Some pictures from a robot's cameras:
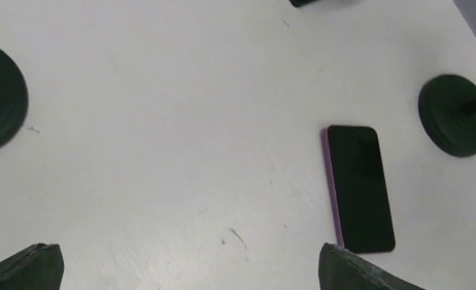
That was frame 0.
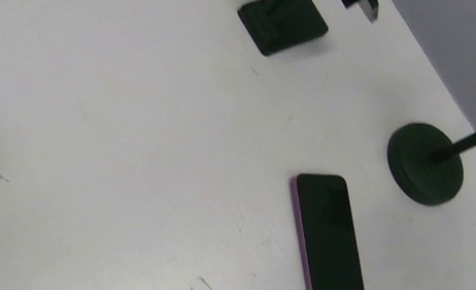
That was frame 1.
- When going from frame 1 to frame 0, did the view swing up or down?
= down
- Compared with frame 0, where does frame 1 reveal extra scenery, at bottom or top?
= top
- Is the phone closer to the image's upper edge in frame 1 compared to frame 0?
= no
